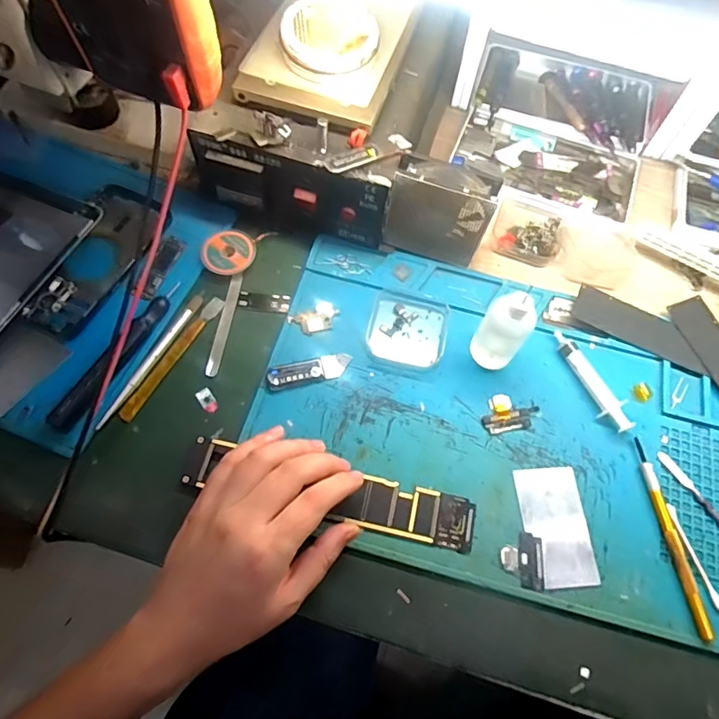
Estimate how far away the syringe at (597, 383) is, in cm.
40.4
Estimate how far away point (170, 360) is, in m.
0.401
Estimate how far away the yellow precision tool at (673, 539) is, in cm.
36.0
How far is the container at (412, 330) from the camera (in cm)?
42.1
